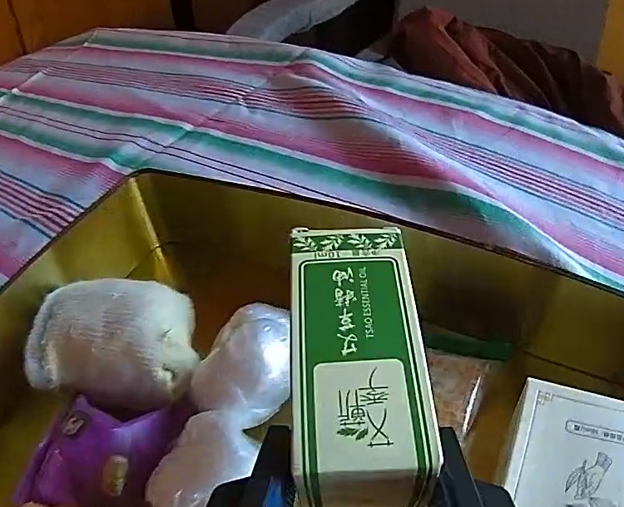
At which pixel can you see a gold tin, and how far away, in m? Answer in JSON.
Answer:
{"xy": [160, 214], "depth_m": 0.269}

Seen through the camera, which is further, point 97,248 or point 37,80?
point 37,80

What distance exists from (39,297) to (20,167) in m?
0.23

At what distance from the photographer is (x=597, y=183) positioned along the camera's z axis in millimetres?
294

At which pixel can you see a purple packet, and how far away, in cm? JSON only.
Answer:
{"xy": [101, 464], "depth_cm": 15.4}

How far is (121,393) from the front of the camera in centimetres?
18.5

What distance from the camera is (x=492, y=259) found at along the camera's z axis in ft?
0.62

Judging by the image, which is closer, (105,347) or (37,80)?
(105,347)

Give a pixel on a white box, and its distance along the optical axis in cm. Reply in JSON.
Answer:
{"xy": [596, 474], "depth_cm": 11.5}

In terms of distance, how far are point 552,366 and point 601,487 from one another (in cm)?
8.9

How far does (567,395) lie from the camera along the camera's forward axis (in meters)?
0.14

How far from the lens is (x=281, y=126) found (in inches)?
14.47

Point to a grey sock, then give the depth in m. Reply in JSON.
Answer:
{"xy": [111, 340], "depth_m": 0.188}

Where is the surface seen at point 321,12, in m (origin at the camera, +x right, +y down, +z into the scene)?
(0.008, -0.346, 0.675)

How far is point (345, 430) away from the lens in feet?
0.33

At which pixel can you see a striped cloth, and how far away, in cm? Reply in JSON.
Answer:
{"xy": [443, 141], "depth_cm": 33.2}

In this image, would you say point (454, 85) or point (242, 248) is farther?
point (454, 85)

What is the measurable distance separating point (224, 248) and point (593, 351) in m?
0.18

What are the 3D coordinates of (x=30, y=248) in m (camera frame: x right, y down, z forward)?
(-0.186, -0.008, 0.302)

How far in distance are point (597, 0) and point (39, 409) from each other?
0.89m

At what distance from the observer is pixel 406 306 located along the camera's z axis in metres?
0.12

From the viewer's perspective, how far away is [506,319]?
7.83 inches
